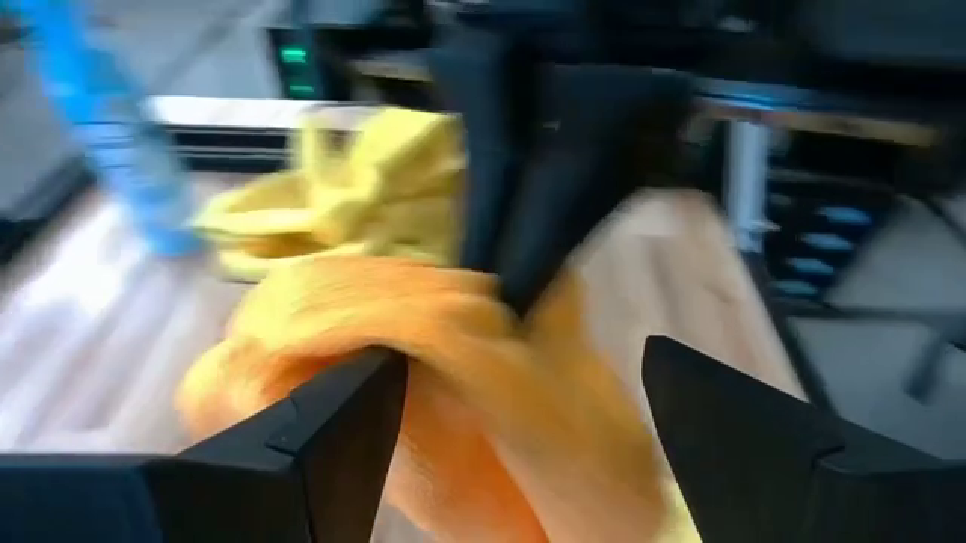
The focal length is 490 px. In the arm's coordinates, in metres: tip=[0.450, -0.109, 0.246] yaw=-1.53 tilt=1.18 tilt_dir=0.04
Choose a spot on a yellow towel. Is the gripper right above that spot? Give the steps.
Yellow towel: pixel (364, 198)
Spot straight below the gripper: below the image
Gap right in the image ≈ -0.101 m
Gap up in the image ≈ 0.242 m
Image right, in the arm's axes = (cos(yaw), sin(yaw)) = (cos(-1.53), sin(-1.53)) = (0.041, -0.999)
Image up, in the arm's axes = (-sin(yaw), cos(yaw)) = (0.999, 0.041)
Move = gap right · image right + gap up · image up = -0.101 · (0.041, -0.999) + 0.242 · (0.999, 0.041) = (0.238, 0.111) m
Target = tip + move = (0.450, -0.109) + (0.238, 0.111) = (0.688, 0.002) m
Distance to move = √(0.238² + 0.111²) = 0.263 m
Lined up (within 0.02 m)? 0.263 ≥ 0.02, so no
